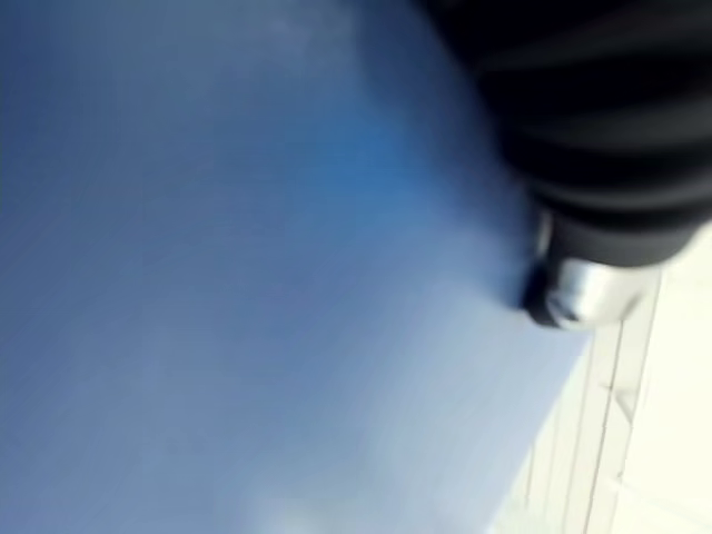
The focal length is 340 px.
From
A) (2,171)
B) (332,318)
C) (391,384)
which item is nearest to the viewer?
(2,171)

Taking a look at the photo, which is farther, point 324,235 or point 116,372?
point 324,235

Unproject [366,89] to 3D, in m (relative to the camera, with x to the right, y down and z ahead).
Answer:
(0.001, -0.051, 0.092)

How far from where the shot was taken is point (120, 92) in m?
0.062

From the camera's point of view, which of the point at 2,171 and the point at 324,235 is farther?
the point at 324,235

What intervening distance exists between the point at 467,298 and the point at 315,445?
3.19 inches

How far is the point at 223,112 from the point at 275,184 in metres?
0.018

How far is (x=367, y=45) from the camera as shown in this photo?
90 millimetres

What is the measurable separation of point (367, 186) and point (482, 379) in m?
0.114

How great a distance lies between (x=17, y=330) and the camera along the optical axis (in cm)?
6.1

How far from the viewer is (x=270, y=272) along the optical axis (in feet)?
0.288

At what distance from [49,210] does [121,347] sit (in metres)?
0.031

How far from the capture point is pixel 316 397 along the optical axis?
10.5 centimetres

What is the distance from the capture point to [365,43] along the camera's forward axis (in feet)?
0.293

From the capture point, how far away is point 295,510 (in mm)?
112

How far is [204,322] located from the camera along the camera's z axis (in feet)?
0.266

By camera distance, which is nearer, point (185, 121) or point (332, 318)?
point (185, 121)

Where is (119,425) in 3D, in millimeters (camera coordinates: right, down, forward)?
(-55, 34, 76)

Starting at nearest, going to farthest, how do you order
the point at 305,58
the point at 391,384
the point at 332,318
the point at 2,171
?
the point at 2,171, the point at 305,58, the point at 332,318, the point at 391,384

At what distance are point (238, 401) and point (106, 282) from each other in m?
0.043

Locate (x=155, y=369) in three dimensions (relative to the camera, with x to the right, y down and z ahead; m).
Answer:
(-0.048, 0.022, 0.077)

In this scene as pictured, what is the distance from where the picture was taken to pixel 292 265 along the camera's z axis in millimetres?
91

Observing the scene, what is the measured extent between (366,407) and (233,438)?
46mm
